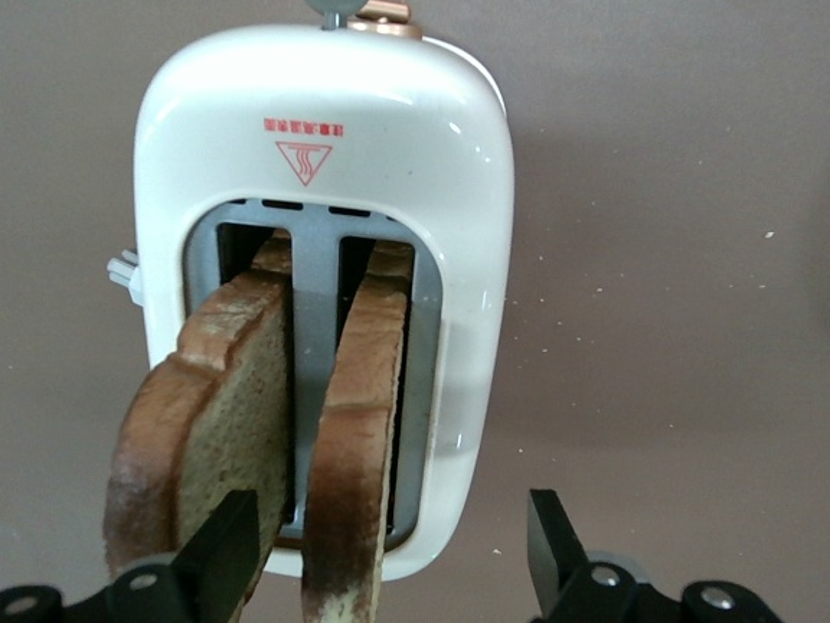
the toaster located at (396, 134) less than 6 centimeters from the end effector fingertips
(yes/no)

no

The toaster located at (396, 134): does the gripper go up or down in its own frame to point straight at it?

up

